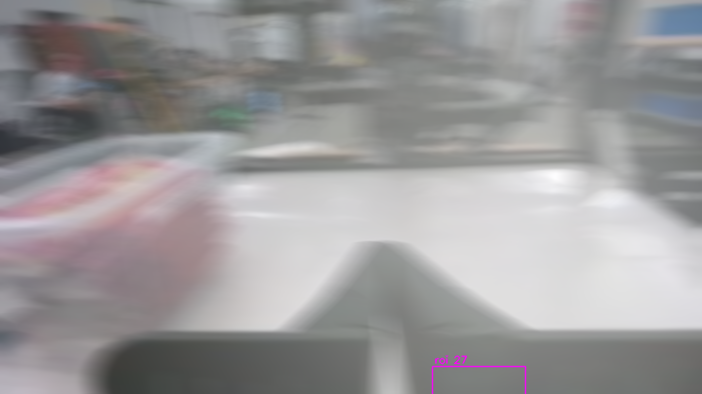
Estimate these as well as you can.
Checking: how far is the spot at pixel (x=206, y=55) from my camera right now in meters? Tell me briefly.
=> It's roughly 5.05 meters from the lens.
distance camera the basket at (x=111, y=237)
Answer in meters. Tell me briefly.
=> 0.26 meters from the camera.
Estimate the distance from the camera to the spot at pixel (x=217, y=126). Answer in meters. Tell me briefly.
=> Estimated at 5.11 meters.
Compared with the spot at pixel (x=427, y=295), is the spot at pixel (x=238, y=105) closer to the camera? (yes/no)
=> no
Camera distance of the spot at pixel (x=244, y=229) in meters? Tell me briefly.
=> Its depth is about 0.54 meters.
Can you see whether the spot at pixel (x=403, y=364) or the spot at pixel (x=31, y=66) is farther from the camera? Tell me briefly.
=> It's the spot at pixel (x=31, y=66).
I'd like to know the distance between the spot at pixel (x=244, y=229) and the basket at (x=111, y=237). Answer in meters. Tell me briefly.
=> Around 0.28 meters.
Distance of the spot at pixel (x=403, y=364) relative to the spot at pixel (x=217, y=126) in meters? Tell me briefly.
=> I get 5.52 meters.
